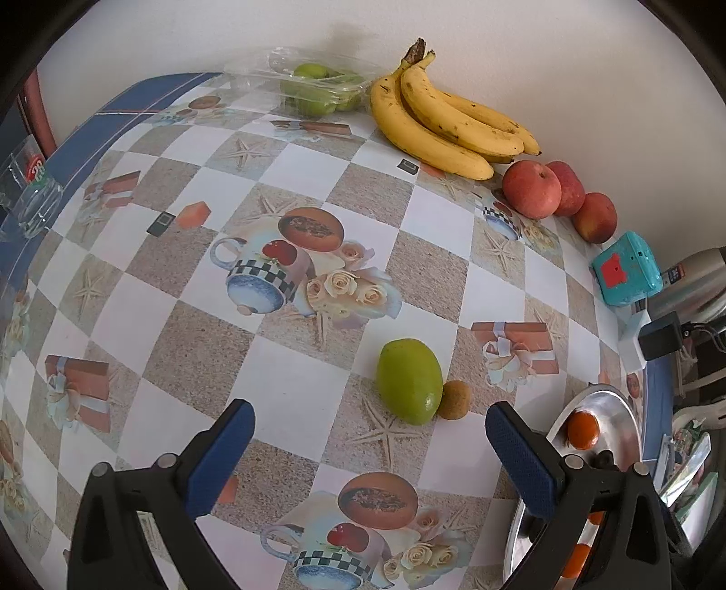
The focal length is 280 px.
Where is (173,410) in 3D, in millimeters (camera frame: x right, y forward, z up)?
(-123, 139, -58)

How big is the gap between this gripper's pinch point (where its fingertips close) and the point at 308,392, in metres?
0.05

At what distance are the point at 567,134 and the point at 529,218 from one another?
178 millimetres

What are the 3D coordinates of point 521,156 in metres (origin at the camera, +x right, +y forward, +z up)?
(0.221, 0.306, 0.235)

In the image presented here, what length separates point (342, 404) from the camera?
168 millimetres

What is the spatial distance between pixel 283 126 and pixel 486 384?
32.4 cm

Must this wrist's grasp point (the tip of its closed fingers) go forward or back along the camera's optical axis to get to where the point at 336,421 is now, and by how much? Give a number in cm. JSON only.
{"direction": "forward", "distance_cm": 3.3}

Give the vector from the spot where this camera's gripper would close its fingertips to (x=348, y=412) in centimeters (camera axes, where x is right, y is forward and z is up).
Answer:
(-1.2, 3.6, -2.3)

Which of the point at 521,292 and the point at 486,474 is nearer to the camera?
the point at 486,474

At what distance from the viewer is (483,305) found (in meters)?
0.22

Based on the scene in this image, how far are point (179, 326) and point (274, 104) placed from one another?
0.993 ft

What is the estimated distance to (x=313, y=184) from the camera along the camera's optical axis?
22.1 cm

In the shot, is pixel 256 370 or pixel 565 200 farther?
pixel 565 200

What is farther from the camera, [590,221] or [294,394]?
[590,221]

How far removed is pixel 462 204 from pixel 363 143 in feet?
0.41

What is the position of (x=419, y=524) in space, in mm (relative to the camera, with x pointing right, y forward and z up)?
(35, 148, -137)

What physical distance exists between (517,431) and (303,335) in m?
0.14

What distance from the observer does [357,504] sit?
0.481 feet

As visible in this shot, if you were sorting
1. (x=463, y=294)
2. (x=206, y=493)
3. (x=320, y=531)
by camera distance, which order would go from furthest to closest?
1. (x=463, y=294)
2. (x=320, y=531)
3. (x=206, y=493)

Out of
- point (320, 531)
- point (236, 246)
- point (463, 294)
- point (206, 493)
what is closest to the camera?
point (206, 493)

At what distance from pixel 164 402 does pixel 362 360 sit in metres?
0.14

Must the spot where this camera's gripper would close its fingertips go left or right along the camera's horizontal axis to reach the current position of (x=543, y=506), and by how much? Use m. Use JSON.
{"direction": "right", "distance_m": 0.052}

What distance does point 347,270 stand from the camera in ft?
0.66

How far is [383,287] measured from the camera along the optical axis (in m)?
0.20

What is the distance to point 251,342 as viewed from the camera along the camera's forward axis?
0.17 meters

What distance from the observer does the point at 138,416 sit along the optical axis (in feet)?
0.42

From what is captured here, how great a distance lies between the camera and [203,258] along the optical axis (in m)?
0.18
